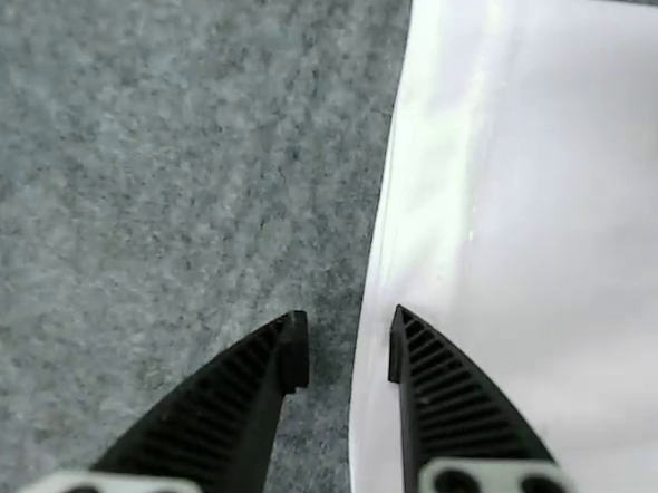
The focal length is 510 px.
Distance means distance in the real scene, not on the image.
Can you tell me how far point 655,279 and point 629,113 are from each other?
4.3 centimetres

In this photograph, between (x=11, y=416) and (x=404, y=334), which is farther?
(x=11, y=416)

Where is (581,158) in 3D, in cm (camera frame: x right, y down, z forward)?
(6.4, -2.2, 13.1)

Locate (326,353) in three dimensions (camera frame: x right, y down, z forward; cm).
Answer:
(-0.1, 2.9, 13.9)

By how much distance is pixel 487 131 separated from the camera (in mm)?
130

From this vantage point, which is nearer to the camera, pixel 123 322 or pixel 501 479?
pixel 501 479

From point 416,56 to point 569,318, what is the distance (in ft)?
0.258

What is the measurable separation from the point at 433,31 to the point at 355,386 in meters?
0.095

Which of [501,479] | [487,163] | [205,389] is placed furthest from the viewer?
[487,163]

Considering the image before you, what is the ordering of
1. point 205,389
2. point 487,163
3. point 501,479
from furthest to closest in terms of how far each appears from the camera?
point 487,163, point 205,389, point 501,479

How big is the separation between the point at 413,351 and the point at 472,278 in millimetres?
32

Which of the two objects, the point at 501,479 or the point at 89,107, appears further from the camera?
the point at 89,107

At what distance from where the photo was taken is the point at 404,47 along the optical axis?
0.424 ft

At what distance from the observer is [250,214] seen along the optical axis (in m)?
0.136

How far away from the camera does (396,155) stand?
0.132m

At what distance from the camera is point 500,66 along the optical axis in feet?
0.424

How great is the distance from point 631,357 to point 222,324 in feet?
0.356

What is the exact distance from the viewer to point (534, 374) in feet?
0.441

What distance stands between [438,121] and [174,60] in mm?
70

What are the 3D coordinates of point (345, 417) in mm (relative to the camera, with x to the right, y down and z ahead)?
(4, 47, 140)

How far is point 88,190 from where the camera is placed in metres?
0.137

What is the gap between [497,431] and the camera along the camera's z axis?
0.085 metres

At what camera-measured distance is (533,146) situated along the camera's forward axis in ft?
0.429
